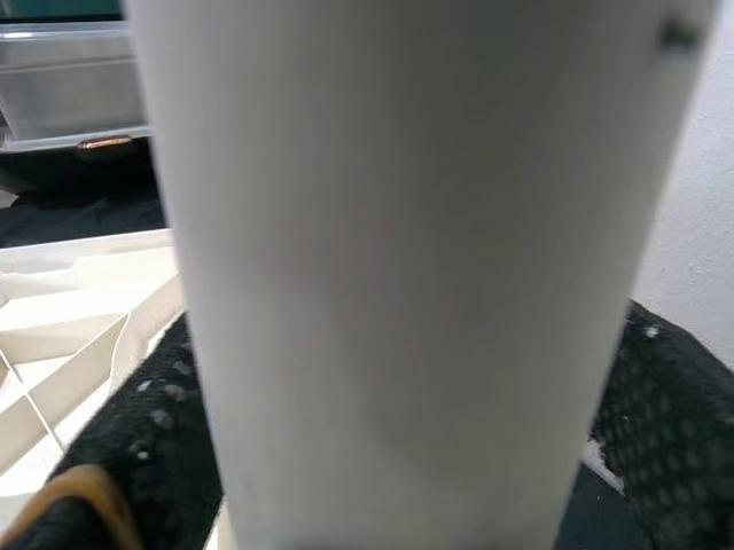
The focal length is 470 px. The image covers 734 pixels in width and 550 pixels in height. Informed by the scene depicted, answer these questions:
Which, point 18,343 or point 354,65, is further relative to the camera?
point 18,343

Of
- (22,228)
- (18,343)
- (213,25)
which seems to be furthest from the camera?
(22,228)

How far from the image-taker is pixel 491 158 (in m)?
0.044

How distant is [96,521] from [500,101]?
6.1 cm

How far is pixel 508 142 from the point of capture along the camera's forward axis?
0.043 m

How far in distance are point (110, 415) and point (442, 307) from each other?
0.145ft

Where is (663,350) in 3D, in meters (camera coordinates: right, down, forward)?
(0.042, 0.012, 0.066)

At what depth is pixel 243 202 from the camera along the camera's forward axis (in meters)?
0.047

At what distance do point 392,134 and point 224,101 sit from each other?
0.016 meters

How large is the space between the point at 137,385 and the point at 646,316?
0.076 meters

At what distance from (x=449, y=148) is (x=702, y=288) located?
257 millimetres

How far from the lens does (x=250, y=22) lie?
1.59 inches

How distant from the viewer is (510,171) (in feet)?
0.145

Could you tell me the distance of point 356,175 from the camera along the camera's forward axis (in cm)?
4.5

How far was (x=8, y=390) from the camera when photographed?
1.029ft

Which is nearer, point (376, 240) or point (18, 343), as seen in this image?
point (376, 240)

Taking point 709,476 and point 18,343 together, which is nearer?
point 709,476

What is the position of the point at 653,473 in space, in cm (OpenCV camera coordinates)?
(4.0, 2.8, 6.4)

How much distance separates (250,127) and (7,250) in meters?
0.564

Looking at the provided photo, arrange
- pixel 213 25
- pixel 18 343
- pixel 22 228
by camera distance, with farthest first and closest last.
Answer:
pixel 22 228 > pixel 18 343 > pixel 213 25

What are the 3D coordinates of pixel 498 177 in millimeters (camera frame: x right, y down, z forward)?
(12, -9, 44)

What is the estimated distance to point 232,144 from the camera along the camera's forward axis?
45mm

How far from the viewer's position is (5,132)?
0.650 meters
